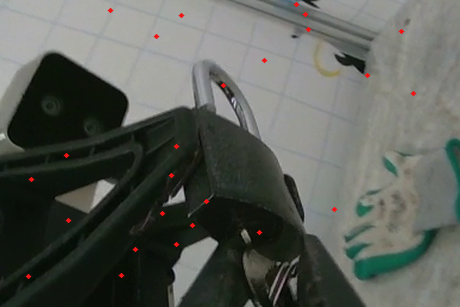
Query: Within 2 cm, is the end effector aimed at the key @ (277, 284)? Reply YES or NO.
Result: YES
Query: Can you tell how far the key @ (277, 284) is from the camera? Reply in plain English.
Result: Depth: 9.8 cm.
